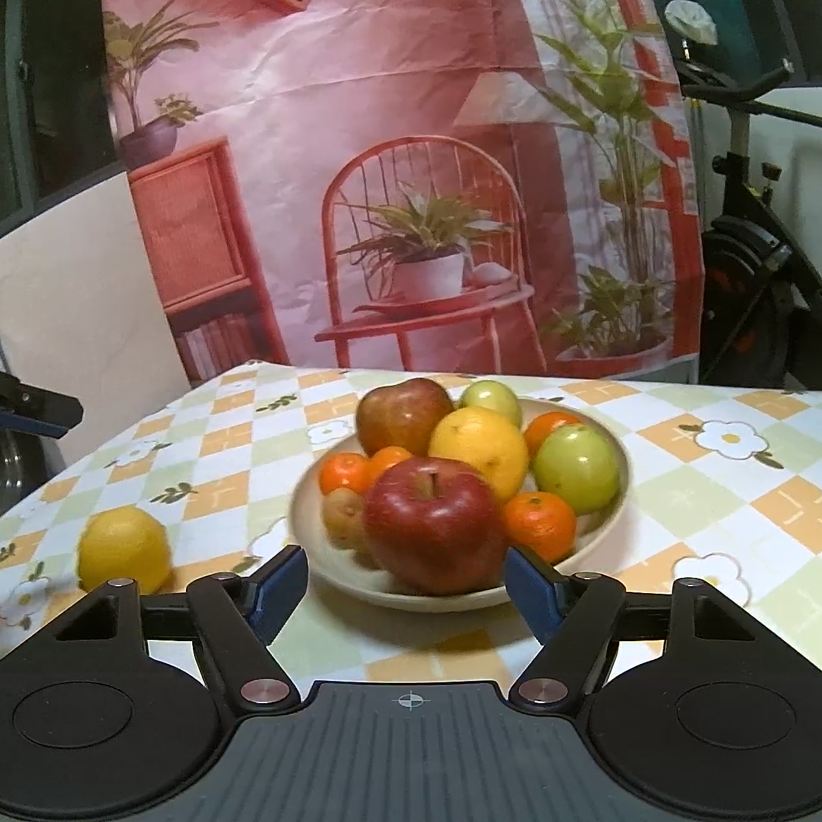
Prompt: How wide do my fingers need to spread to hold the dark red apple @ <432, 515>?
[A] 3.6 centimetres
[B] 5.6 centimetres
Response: B

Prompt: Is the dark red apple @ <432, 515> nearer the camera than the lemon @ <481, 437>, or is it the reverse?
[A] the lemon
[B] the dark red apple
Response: B

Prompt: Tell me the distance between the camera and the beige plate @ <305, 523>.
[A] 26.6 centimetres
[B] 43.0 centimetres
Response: A

